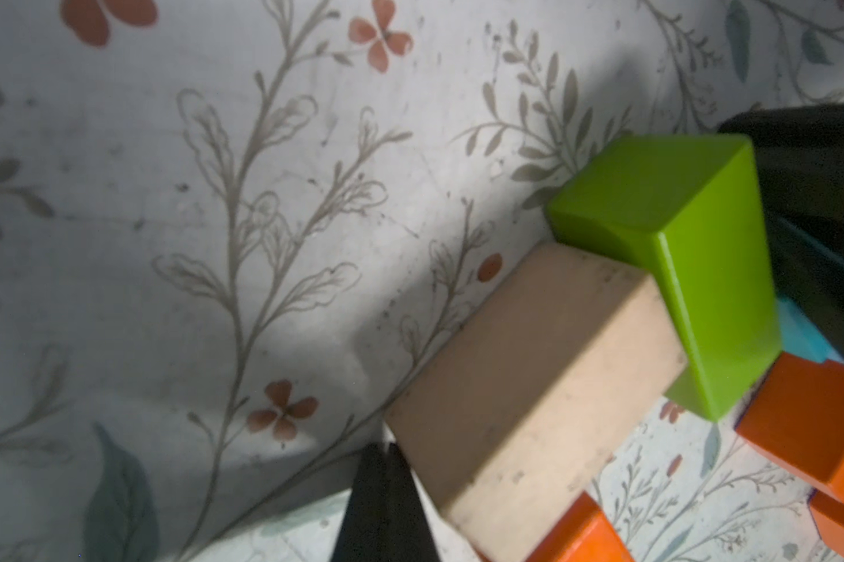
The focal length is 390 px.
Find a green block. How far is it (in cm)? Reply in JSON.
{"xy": [659, 206], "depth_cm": 7.6}
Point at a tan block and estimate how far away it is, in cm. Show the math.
Location: (510, 422)
Edges: (437, 507), (641, 269)
Span in the image = √((641 - 437)² + (507 - 269)²) = 313 px
Physical span ≈ 5.8 cm
Depth = focal length × physical span / span in the image = 390 × 5.8 / 313 = 7.2 cm
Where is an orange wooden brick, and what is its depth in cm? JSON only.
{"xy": [817, 424], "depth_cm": 14.7}
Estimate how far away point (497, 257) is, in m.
0.095
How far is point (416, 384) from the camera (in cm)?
9.2
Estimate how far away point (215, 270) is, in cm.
7.1
